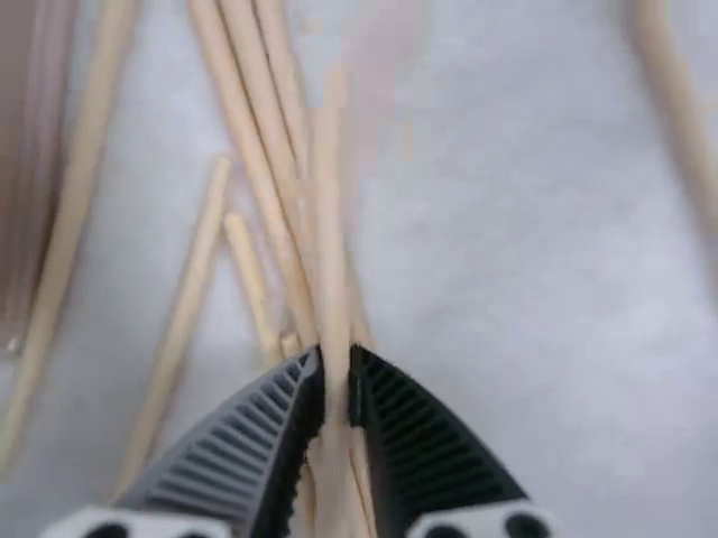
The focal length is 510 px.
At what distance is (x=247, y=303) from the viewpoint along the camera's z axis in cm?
15.1

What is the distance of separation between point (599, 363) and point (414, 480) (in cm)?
6.4

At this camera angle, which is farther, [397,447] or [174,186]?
[174,186]

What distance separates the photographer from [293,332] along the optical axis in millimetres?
153

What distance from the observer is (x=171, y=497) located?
0.092 m

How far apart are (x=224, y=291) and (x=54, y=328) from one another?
0.050 metres

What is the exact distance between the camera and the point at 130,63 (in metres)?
0.128

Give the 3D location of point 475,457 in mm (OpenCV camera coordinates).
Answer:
(25, 39, 102)

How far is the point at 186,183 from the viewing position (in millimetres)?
139

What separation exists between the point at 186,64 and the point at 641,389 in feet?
0.470

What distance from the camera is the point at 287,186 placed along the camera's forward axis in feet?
0.450

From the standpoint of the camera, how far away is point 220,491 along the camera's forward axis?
0.093m

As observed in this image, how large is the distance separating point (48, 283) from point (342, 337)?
8.4 cm

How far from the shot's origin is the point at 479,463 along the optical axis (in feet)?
0.330

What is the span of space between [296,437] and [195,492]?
0.026 m

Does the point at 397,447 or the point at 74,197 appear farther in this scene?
the point at 74,197

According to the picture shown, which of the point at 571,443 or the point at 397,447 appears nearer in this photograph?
the point at 397,447

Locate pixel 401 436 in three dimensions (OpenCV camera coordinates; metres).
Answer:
(0.011, 0.037, 0.109)

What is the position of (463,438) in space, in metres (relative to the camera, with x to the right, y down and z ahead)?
(0.024, 0.037, 0.107)

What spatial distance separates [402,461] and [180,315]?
81mm

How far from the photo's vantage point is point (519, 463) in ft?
0.474
